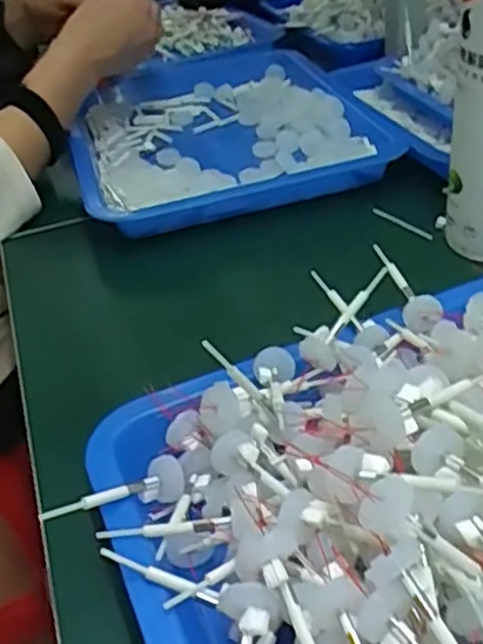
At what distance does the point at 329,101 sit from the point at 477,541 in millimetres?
513

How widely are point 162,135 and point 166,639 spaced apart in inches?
21.93

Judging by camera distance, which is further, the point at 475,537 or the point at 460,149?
the point at 460,149

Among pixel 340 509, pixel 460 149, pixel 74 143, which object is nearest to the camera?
pixel 340 509

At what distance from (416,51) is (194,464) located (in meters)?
0.53

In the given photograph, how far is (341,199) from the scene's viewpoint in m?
0.60

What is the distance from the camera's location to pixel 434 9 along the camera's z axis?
0.80 m

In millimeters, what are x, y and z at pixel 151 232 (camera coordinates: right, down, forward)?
(-69, -68, 571)

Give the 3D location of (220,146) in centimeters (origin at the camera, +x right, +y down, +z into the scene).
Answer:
(-1.9, -16.7, 71.2)

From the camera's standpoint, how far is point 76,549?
12.41 inches

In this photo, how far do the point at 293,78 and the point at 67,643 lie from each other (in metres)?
0.65

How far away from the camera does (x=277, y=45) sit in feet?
2.84

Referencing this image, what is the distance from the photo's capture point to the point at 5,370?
811 millimetres

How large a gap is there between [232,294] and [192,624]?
0.30 metres

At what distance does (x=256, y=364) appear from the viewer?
14.99 inches

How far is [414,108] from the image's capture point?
704 mm

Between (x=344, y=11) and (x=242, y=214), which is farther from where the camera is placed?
(x=344, y=11)

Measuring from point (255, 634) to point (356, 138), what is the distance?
49.0 cm

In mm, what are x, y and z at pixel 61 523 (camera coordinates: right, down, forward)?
(-75, 85, 310)

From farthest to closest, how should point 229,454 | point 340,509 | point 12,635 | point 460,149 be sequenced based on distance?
point 12,635 → point 460,149 → point 229,454 → point 340,509

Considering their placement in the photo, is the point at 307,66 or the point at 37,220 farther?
the point at 307,66

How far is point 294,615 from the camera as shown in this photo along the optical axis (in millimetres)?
260

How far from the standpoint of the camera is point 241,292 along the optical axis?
54.6 centimetres
